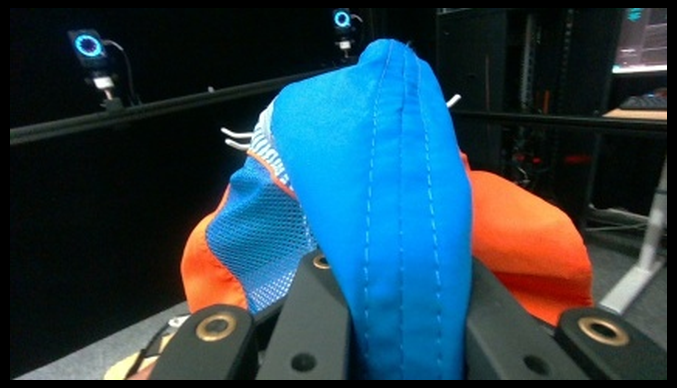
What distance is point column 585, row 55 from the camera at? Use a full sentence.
Measured from the camera, point column 585, row 55 is 152 cm away.
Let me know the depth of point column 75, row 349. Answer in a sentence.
The distance from the camera to point column 75, row 349 comes out to 145 cm.
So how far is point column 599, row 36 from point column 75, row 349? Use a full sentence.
In the real scene, point column 599, row 36 and point column 75, row 349 are separated by 260 cm, point to point.
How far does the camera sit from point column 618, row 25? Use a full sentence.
The image puts point column 618, row 25 at a depth of 130 cm.
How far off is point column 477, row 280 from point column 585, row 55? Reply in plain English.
Straight-line distance, point column 585, row 55 to point column 477, row 280: 193 cm.
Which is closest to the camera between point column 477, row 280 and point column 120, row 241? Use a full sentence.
Of point column 120, row 241 and point column 477, row 280, the one nearer the lens is point column 477, row 280.
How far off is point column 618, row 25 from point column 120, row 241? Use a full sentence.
The direct distance between point column 120, row 241 and point column 618, row 25 works out to 215 cm.
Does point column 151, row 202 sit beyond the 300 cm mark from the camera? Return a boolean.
false
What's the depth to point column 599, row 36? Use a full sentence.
The distance between the lens and point column 599, row 36 is 141 cm.
